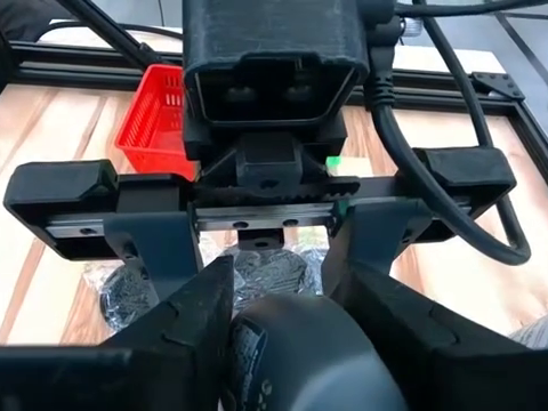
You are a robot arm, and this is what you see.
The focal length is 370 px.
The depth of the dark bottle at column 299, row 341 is 7.0 cm.
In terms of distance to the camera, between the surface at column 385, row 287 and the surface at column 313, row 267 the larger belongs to the surface at column 313, row 267.
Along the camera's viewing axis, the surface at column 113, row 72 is 50.7 cm out.
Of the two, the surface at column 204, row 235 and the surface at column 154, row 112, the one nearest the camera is the surface at column 204, row 235.
